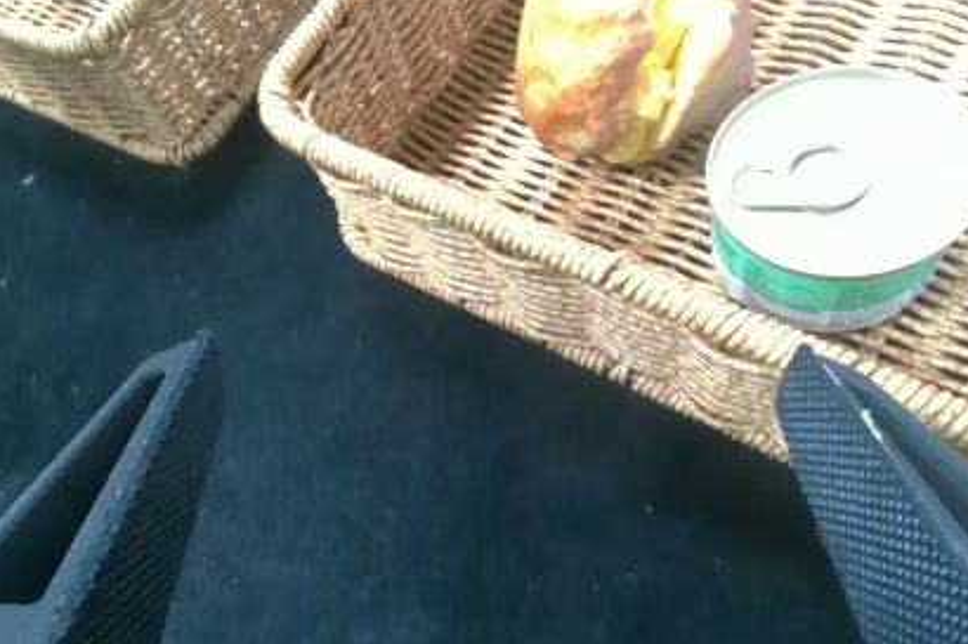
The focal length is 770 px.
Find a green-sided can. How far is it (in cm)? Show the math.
Location: (851, 161)
Edge pixels: (839, 69), (863, 325)
Size in pixels = sqrt((863 - 839)^2 + (325 - 69)^2) = 257 px
Physical size: about 7.0 cm
Distance from the camera = focal length * physical size / size in pixels = 770 * 7.0 / 257 = 21.0 cm
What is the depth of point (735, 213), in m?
0.203
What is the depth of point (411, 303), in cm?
27.2
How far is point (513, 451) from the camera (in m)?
0.240
